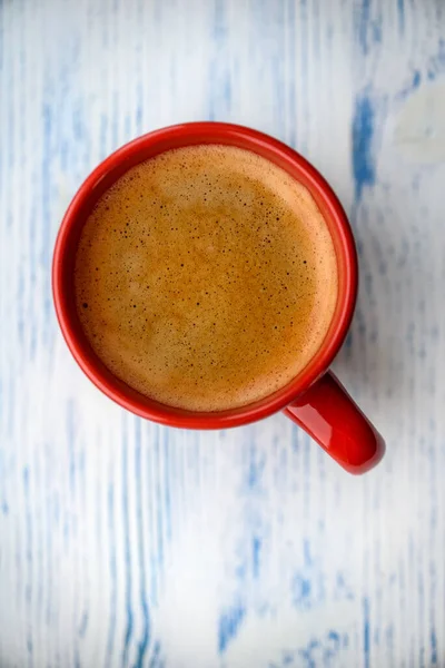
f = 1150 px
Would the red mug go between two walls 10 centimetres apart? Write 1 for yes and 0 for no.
1

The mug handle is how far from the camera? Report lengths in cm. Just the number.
31.5

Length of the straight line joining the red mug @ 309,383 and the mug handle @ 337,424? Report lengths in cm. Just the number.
1.6

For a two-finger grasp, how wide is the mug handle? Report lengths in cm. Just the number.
1.5

